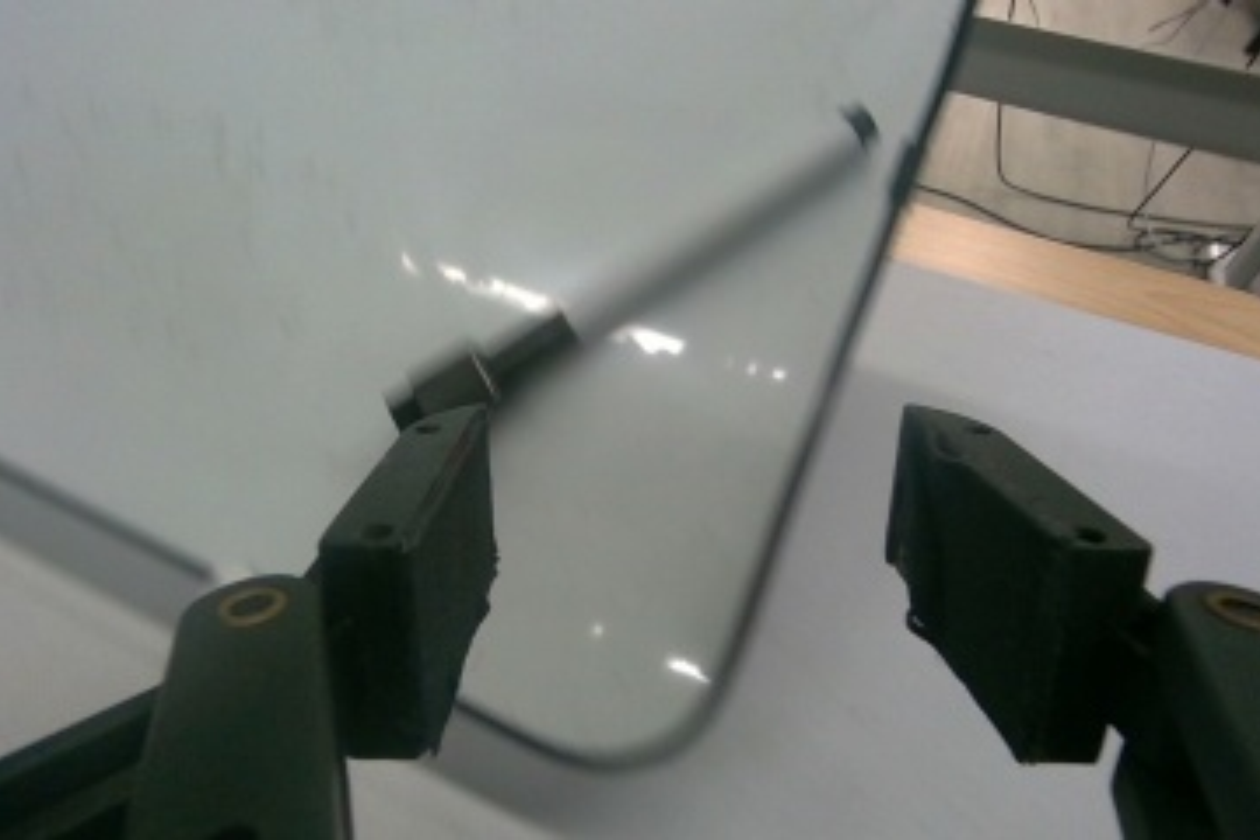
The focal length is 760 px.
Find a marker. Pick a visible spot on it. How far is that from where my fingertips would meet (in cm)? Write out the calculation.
Where the fingertips would meet: at (685, 463), depth ≈ 11.2 cm
Marker: at (470, 376), depth ≈ 17.4 cm
Ahead = object depth − fingertip depth = 17.4 − 11.2 = 6.2 cm
Right of the fingertips ≈ -4.4 cm
Down from the fingertips ≈ -1.6 cm
Distance = √(ahead² + right² + down²) = √(6.2² + (-4.4)² + (-1.6)²) = 7.8 cm
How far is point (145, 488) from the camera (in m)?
0.19
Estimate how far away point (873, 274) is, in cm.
16.1
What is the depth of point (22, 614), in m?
0.21
